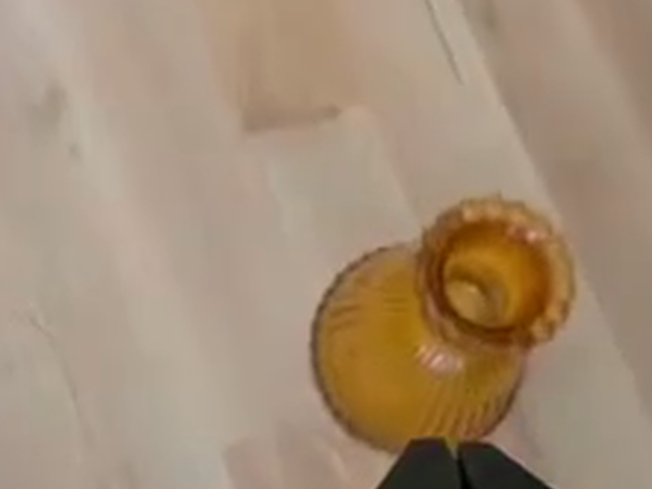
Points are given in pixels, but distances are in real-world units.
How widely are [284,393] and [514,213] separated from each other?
0.105 m

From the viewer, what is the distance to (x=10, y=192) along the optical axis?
30.5cm

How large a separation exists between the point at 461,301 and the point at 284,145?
4.65 inches

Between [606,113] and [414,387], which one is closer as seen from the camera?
[414,387]

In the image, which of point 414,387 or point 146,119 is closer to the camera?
point 414,387

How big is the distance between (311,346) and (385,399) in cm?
3.3

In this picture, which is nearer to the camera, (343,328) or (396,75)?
(343,328)

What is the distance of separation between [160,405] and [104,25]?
5.09 inches

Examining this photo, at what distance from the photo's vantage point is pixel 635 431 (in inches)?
12.02

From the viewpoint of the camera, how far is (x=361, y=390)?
28.4cm

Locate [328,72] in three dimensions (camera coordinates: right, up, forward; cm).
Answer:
(0.1, 5.8, 33.2)

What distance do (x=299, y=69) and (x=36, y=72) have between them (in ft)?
0.281

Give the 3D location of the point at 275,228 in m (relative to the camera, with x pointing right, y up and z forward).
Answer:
(-0.016, 0.005, 0.312)

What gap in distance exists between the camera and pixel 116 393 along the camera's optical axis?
28.9 centimetres

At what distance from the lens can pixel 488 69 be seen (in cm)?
34.0

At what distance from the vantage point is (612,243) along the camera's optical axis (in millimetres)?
325

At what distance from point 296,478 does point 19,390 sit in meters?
0.087

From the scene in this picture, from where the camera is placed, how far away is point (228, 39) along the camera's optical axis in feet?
1.087

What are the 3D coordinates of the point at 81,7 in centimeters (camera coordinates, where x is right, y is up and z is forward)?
(-8.1, 7.8, 32.8)

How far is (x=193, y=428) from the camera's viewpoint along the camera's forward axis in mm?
289

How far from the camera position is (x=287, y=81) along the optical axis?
32.9 cm
